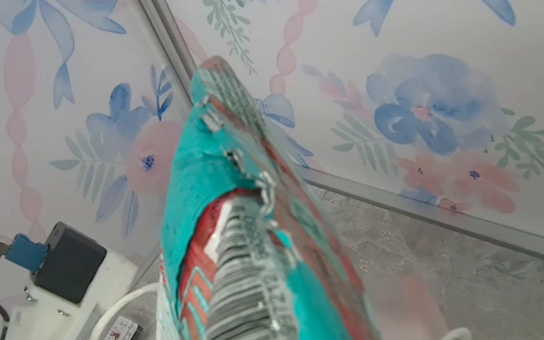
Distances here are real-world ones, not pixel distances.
Question: How far is the spot at x=481, y=188 away from the spot at x=105, y=313? A rough figure will do. Reply in plain English.
Answer: The distance is about 50 cm.

Question: From where this photo was taken, how far away is the spot at x=105, y=313? A rough figure will do. Reply in plain English.
Answer: Estimated at 21 cm.

Question: As seen in the photo, which lies farther from the camera: the spot at x=406, y=23 or the spot at x=481, y=188? Reply in plain English.
Answer: That would be the spot at x=481, y=188.

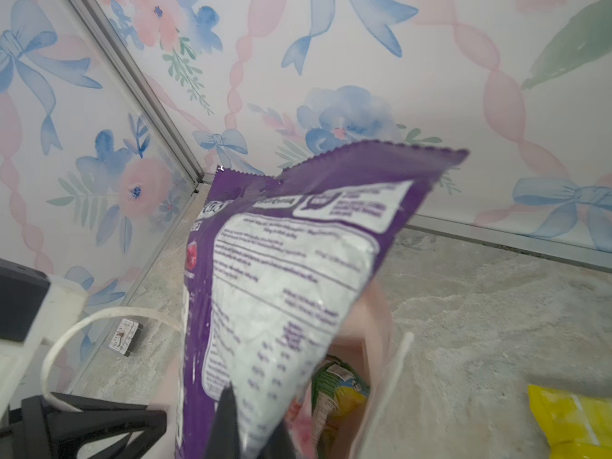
Question: How far is the spot at x=327, y=84 away from the spot at x=522, y=367? A rough figure will do. Reply in plain English.
Answer: The distance is about 41 cm.

Question: From where this photo was taken, how far away is the spot at x=11, y=74? A rough figure will do. Reply in plain English.
Answer: Estimated at 39 cm.

Question: As seen in the photo, which lies farther from the camera: the spot at x=415, y=202 or the spot at x=601, y=304? Reply in plain English.
Answer: That would be the spot at x=601, y=304.

